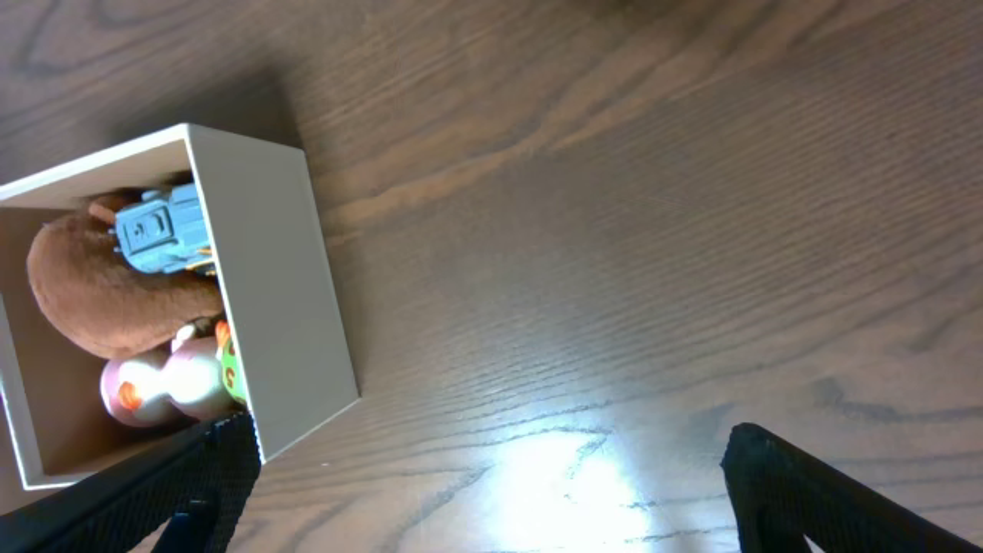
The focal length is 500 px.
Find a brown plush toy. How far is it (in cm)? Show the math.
Position in the image: (117, 307)
Endpoints: (85, 210), (153, 346)
Size in pixels = sqrt((153 - 85)^2 + (346 - 210)^2) = 152 px
True size ≈ 10.0 cm
Depth = focal length * true size / size in pixels = 500 * 10.0 / 152 = 32.9 cm
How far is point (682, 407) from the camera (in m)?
0.305
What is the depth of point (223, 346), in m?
0.325
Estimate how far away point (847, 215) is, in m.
0.274
